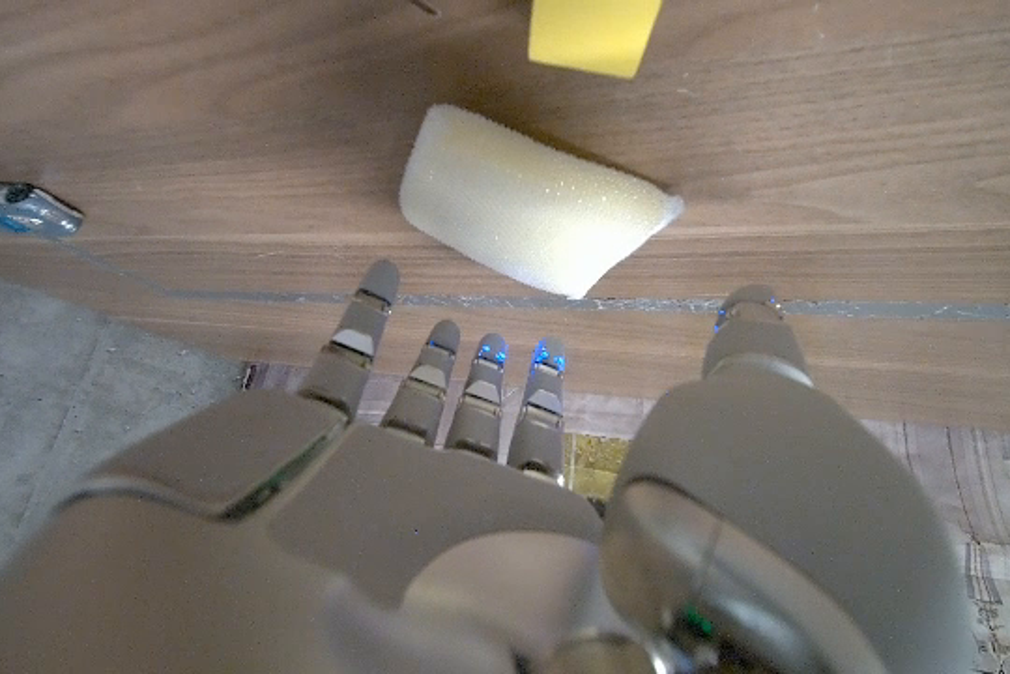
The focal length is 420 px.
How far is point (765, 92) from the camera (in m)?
0.126
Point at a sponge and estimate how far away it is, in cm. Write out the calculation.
Location: (543, 214)
Edge pixels: (409, 163), (632, 250)
Size in the image = √((632 - 409)² + (250 - 163)²) = 239 px
Physical size ≈ 9.7 cm
Distance = focal length · physical size / size in the image = 420 · 9.7 / 239 = 17.0 cm
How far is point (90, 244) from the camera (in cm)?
32.1
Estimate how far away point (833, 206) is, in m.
0.166
